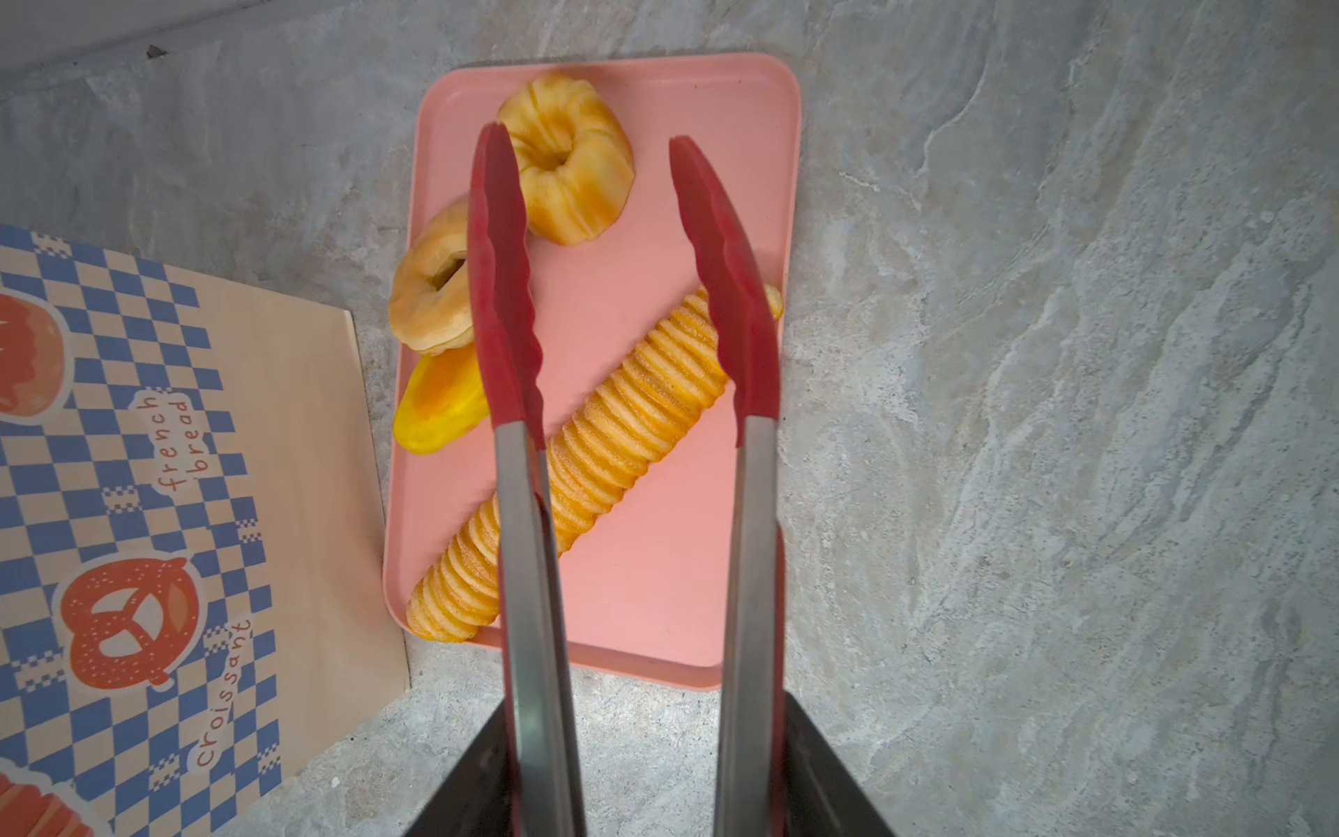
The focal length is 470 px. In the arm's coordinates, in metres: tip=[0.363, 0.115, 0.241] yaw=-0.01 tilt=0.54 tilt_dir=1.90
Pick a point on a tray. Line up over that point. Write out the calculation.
Tray: at (637, 579)
Where the gripper would land: (718, 542)
Offset right in the picture: about -0.055 m
Offset up in the picture: about -0.027 m
Picture right, in the arm's axes = (cos(yaw), sin(yaw)) = (cos(-0.01), sin(-0.01)) = (1.000, -0.010)
Picture up, in the arm's axes = (-sin(yaw), cos(yaw)) = (0.010, 1.000)
Move = offset right * picture right + offset up * picture up = -0.055 * (1.000, -0.010) + (-0.027) * (0.010, 1.000) = (-0.055, -0.026) m
Target = tip + move = (0.363, 0.115) + (-0.055, -0.026) = (0.308, 0.089) m
Length of the move = sqrt((-0.055)^2 + (-0.026)^2) = 0.061 m
Lined up already (within 0.02 m)? 0.061 >= 0.02, so no
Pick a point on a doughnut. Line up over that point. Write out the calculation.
Doughnut: at (431, 297)
Where the gripper would land: (718, 542)
Offset right in the picture: about -0.173 m
Offset up in the picture: about 0.144 m
Picture right, in the arm's axes = (cos(yaw), sin(yaw)) = (cos(-0.01), sin(-0.01)) = (1.000, -0.010)
Picture up, in the arm's axes = (-sin(yaw), cos(yaw)) = (0.010, 1.000)
Move = offset right * picture right + offset up * picture up = -0.173 * (1.000, -0.010) + 0.144 * (0.010, 1.000) = (-0.172, 0.146) m
Target = tip + move = (0.363, 0.115) + (-0.172, 0.146) = (0.191, 0.261) m
Length of the move = sqrt((-0.172)^2 + 0.146^2) = 0.226 m
Lined up already (within 0.02 m)? 0.226 >= 0.02, so no
